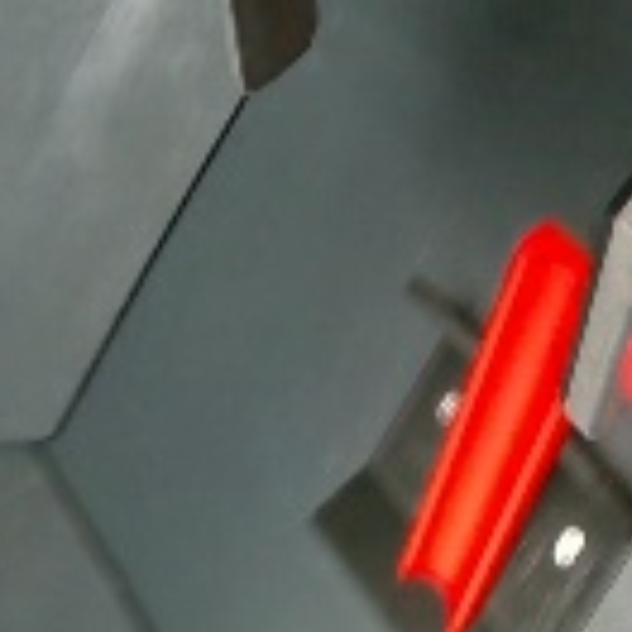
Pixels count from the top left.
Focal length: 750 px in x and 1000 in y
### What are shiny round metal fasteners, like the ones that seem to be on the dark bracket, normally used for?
Holding parts together

### Straight-line distance, the surface at [169, 390] to the spot seen at [553, 615] in m? No need to be exact. Just the number.
0.24

### For this image, is the camera closer to the surface at [169, 390] or not, when compared with the surface at [576, 237]? Write 1 for yes and 0 for no.
0

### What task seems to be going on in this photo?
The task isn't clear, but a gripper may be working near or handling a bright, glossy part.

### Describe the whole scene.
A blurry close-up shows smooth grey-green surfaces, with a thin dark seam running diagonally on the left. On the right, a long, glossy red piece lies across a dark bracket-like part with shiny spots. Part of a light grey object shows at the right edge, and a small brown shape is at the top.

### What depth would a depth sensor at the camera report for the spot seen at [553, 615] in m? No need to be exact. Just the number.
0.34

